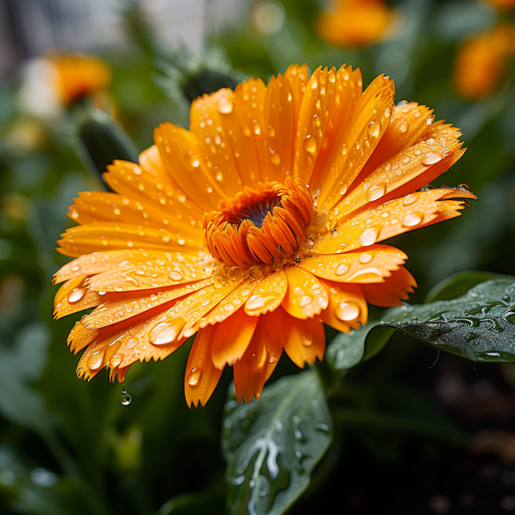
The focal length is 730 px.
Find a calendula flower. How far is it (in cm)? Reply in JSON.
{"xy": [255, 227], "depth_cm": 12.3}
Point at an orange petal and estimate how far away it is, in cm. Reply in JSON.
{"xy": [389, 221], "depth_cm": 10.5}
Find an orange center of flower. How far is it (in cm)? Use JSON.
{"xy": [260, 223], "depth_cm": 13.1}
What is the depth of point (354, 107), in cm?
11.7
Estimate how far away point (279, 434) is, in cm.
13.0
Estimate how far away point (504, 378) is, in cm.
18.4
